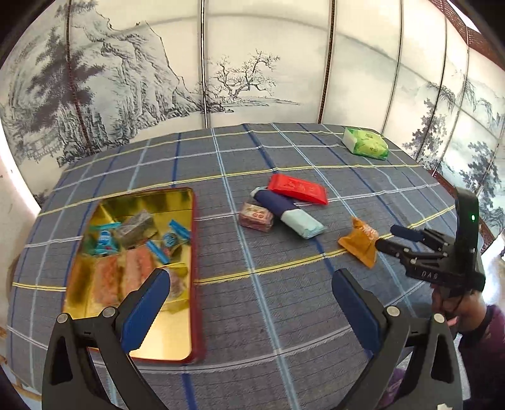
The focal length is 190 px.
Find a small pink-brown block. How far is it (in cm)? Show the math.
Pixel: (256, 217)
Opposite edges: (239, 213), (273, 222)
Size in the image = √((273 - 239)² + (222 - 213)²) = 35 px
Physical size ≈ 5.1 cm
Depth = focal length · physical size / size in the image = 190 · 5.1 / 35 = 27.7 cm
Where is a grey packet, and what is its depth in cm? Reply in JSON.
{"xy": [135, 226], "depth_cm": 23.9}
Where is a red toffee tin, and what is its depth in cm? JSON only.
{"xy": [179, 327], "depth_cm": 18.6}
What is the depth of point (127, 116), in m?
0.539
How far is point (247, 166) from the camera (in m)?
0.414
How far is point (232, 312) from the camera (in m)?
0.204
